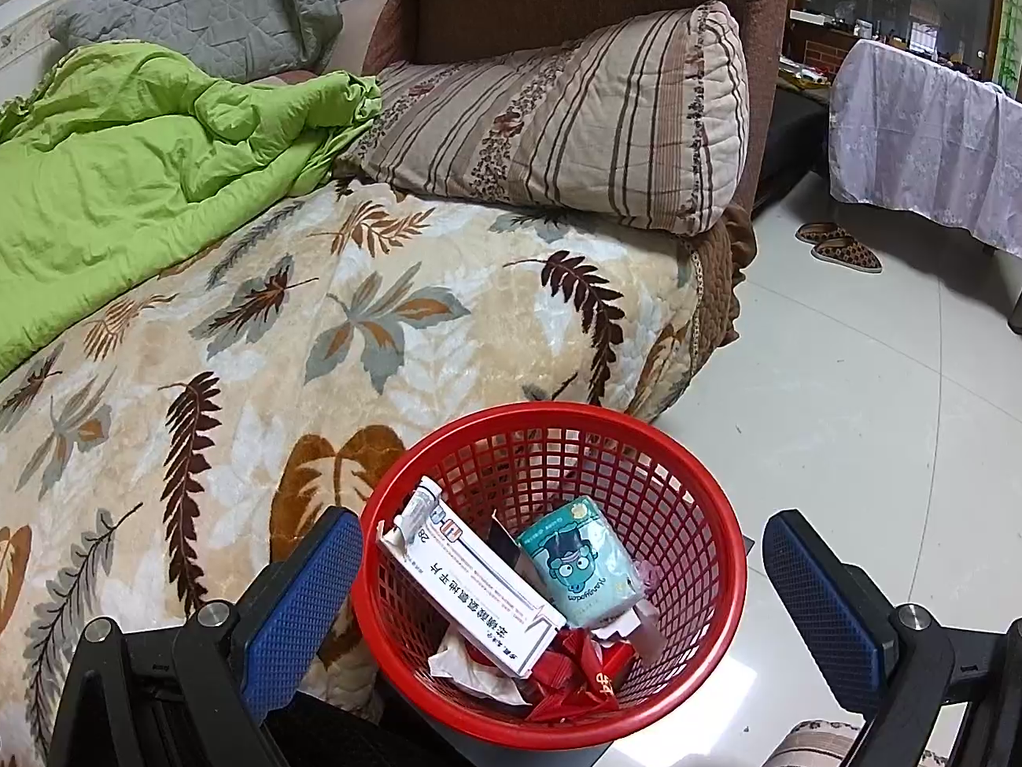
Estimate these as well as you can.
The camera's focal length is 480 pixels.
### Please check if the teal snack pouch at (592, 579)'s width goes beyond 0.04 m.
yes

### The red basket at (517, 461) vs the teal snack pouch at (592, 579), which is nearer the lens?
teal snack pouch

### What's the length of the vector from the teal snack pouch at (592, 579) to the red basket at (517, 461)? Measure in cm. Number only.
9.7

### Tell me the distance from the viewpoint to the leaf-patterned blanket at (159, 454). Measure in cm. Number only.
26.8

